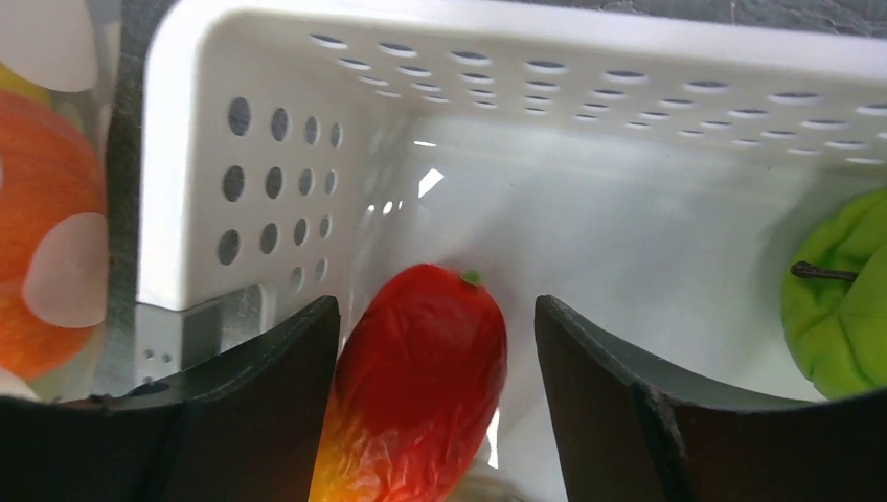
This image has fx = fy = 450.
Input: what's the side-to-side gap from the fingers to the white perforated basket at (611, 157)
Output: right: 5.9 centimeters
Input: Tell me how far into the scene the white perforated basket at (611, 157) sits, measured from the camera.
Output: 15.1 centimeters
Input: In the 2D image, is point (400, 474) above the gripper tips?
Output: no
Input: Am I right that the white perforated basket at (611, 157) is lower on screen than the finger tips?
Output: no
